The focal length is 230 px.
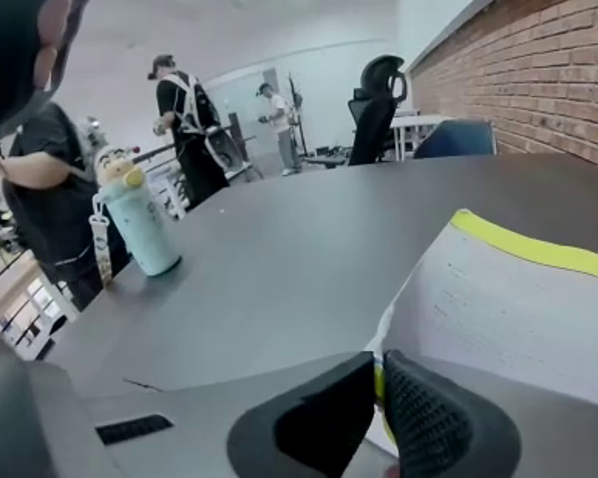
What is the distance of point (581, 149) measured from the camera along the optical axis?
34.9cm

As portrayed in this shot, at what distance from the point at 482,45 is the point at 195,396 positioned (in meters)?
1.778

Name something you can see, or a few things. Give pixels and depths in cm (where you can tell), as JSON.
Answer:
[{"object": "white book", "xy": [532, 317], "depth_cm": 12.8}, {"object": "lime band", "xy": [532, 245]}, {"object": "grey desk", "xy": [268, 248], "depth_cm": 38.4}, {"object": "pale mint bottle", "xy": [146, 228]}]

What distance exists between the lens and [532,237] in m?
0.205

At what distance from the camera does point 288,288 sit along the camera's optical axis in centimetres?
28.1

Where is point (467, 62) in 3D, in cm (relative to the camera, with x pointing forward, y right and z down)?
(109.2, 104.4, -124.1)

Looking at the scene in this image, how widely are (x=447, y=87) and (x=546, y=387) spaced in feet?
7.891

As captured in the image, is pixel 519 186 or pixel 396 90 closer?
pixel 519 186

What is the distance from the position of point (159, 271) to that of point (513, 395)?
0.502 meters

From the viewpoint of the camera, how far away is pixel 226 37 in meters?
3.993

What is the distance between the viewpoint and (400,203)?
39.0 cm

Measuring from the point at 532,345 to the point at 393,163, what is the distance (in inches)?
24.30

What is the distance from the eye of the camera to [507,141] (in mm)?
810

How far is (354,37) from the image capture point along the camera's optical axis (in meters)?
3.456

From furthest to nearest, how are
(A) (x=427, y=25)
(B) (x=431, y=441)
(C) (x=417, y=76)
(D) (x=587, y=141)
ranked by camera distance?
(C) (x=417, y=76) > (A) (x=427, y=25) > (D) (x=587, y=141) > (B) (x=431, y=441)

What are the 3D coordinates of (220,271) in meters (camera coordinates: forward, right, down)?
(0.364, -0.119, 0.048)

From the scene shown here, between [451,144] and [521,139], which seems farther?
[451,144]

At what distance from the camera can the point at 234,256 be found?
1.295 ft
